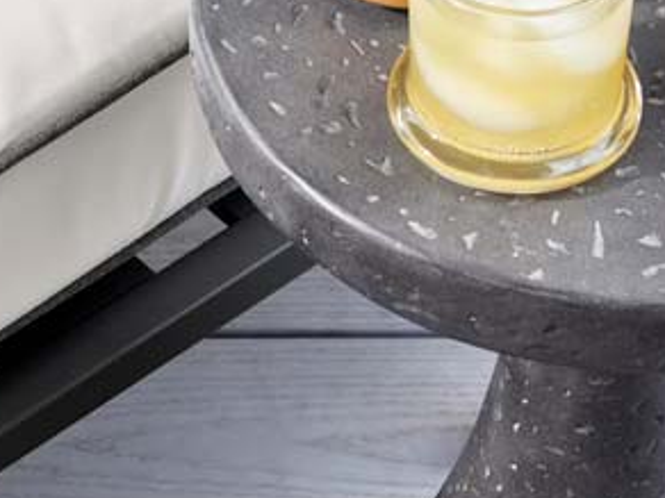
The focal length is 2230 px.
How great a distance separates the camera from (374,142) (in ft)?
2.61

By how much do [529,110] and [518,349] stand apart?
3.3 inches

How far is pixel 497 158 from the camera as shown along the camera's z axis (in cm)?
77

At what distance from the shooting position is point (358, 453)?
53.6 inches

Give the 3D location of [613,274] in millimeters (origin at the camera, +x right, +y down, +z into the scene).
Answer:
(95, 8, 754)

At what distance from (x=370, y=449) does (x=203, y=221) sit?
21cm

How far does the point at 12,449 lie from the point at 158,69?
19cm

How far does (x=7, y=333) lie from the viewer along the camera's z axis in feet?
3.43

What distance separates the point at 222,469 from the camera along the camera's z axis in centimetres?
136

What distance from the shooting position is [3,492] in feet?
4.45

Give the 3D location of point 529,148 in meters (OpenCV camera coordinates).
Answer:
(0.07, -0.03, 0.77)

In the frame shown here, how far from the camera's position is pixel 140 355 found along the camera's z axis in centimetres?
105

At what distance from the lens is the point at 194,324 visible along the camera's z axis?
1.06 meters

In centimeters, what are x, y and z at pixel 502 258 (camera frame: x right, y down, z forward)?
(6, 0, 76)

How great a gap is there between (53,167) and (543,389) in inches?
9.4

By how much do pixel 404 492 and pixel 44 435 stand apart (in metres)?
0.35

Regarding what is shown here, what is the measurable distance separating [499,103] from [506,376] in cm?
23

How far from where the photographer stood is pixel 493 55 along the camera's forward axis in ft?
2.43
